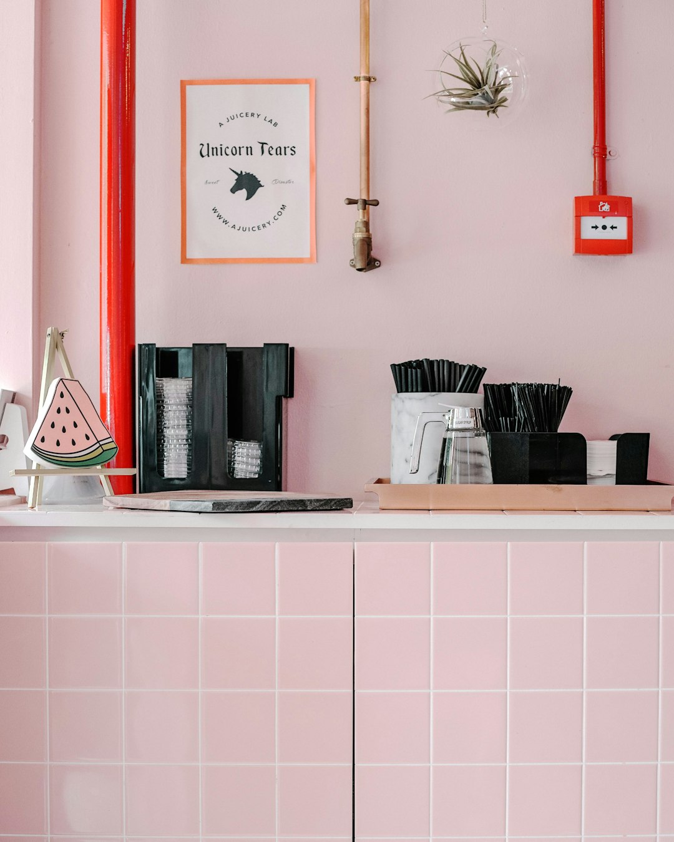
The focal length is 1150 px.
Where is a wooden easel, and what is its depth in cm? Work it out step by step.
Position in the image: (45, 385)
Opposite edges: (50, 327), (67, 474)
Span in the image = sqrt((67 - 50)**2 + (474 - 327)**2) = 148 px
True span ~ 21.0 cm
Depth = focal length * true span / span in the image = 1150 * 21.0 / 148 = 163.2 cm
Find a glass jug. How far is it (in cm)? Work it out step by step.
Position in the image: (457, 446)
Opposite edges: (434, 413), (483, 484)
Span in the image = sqrt((483 - 434)**2 + (484 - 413)**2) = 86 px
True span ~ 12.2 cm
Depth = focal length * true span / span in the image = 1150 * 12.2 / 86 = 163.1 cm
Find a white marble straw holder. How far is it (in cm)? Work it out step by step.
Position in the image: (431, 435)
Opposite edges: (394, 483), (442, 391)
Span in the image = sqrt((442 - 394)**2 + (483 - 391)**2) = 104 px
True span ~ 14.8 cm
Depth = focal length * true span / span in the image = 1150 * 14.8 / 104 = 163.7 cm
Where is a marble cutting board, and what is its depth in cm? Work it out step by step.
Position in the image: (229, 501)
Opposite edges: (103, 501), (352, 503)
Span in the image = sqrt((352 - 103)**2 + (503 - 501)**2) = 249 px
True span ~ 33.5 cm
Depth = focal length * true span / span in the image = 1150 * 33.5 / 249 = 154.7 cm
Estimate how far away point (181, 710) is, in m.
1.535
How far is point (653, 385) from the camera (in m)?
1.822
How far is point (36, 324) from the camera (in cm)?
184.1
